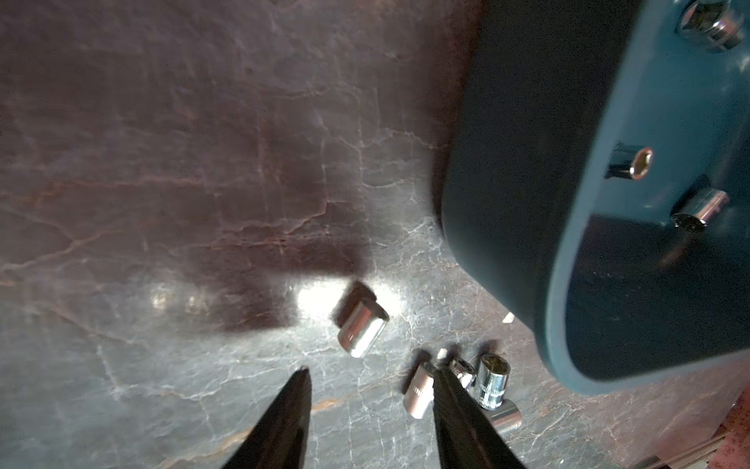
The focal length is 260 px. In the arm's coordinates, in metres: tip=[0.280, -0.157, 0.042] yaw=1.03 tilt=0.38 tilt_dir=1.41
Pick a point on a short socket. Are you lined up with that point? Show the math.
Short socket: at (365, 323)
Spot straight below the gripper: (357, 347)
Gap right in the image ≈ 0.004 m
Gap up in the image ≈ 0.011 m
Image right, in the arm's axes = (cos(yaw), sin(yaw)) = (cos(1.03), sin(1.03)) = (0.515, 0.857)
Image up, in the arm's axes = (-sin(yaw), cos(yaw)) = (-0.857, 0.515)
Move = gap right × image right + gap up × image up = 0.004 × (0.515, 0.857) + 0.011 × (-0.857, 0.515) = (-0.007, 0.009) m
New position = tip + move = (0.280, -0.157) + (-0.007, 0.009) = (0.273, -0.148) m
Length of the move = √((-0.007)² + 0.009²) = 0.011 m
Lined up (within 0.02 m)? 0.011 < 0.02, so yes
